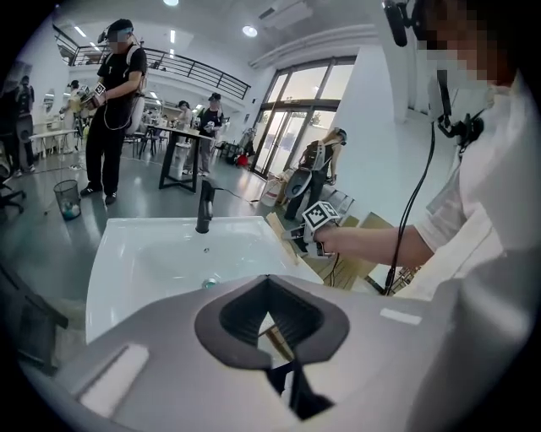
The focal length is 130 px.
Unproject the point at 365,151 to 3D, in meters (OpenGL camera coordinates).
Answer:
(1.643, 1.080, -1.734)

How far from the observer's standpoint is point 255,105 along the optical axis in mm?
4092

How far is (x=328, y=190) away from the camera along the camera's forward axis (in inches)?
74.35

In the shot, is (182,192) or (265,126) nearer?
(182,192)

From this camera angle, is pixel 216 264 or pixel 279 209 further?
pixel 279 209

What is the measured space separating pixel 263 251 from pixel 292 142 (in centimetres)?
369.1

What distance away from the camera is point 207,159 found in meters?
2.15

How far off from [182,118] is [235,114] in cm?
287.9

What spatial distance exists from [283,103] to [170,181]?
4.11 metres

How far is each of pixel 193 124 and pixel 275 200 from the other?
2728 millimetres

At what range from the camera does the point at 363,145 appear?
1.74 meters

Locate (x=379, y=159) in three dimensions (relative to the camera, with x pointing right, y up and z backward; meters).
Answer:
(1.793, 0.909, -1.598)

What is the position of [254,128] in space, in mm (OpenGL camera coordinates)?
(-519, 3172, -4154)

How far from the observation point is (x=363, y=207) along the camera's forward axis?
183.7cm

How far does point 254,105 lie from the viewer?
161.08 inches

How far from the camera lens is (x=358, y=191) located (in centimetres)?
187.4

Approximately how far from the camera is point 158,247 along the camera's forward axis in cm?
27.8

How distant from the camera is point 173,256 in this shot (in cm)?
28.8

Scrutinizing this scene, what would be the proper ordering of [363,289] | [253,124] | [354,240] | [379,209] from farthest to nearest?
[253,124], [379,209], [363,289], [354,240]

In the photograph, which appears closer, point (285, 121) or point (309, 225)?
point (309, 225)

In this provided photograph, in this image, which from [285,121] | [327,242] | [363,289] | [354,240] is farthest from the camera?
[285,121]

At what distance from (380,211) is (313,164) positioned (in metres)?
1.34

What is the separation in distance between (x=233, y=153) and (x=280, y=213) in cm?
359.3
